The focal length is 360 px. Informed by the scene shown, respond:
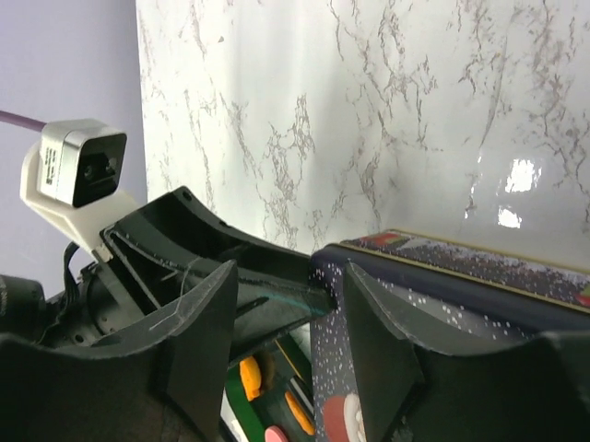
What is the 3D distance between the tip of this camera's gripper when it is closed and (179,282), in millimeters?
74

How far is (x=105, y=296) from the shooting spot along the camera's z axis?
21.4 cm

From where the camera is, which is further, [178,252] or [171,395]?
[178,252]

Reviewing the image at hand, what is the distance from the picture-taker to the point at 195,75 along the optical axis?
17.30 inches

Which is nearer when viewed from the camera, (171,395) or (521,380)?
(521,380)

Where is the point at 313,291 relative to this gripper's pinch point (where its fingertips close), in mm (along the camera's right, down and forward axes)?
(13, 17, 47)

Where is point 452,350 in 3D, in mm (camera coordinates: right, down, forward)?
(27, 22, 61)

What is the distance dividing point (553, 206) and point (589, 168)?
22 millimetres

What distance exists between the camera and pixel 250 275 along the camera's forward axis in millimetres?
196

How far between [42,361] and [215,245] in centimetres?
19.7

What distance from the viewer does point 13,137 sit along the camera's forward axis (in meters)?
0.579

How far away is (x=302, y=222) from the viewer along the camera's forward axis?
12.61 inches

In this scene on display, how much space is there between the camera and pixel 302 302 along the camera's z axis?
7.62 inches

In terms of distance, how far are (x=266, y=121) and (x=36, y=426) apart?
0.322 m

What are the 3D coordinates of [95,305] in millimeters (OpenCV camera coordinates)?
(-120, 51, 217)

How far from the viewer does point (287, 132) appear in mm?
317

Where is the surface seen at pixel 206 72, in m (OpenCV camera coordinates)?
(-0.100, -0.174, 0.417)

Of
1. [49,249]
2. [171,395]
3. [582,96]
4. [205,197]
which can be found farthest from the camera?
[49,249]

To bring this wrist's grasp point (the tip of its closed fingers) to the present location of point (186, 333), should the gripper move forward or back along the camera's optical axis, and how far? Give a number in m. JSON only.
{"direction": "back", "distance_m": 0.070}

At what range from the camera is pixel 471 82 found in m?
0.189

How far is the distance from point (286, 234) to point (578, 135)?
233 mm

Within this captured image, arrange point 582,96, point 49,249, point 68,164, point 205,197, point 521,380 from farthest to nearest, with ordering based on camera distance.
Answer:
point 49,249, point 205,197, point 68,164, point 582,96, point 521,380

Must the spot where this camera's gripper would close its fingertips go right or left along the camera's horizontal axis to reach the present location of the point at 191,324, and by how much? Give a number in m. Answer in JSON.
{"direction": "left", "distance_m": 0.022}

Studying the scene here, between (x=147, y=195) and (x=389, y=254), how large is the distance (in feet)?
2.131

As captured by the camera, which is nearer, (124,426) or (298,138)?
(124,426)

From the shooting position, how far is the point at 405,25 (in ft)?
0.700

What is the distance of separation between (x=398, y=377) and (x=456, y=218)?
0.159m
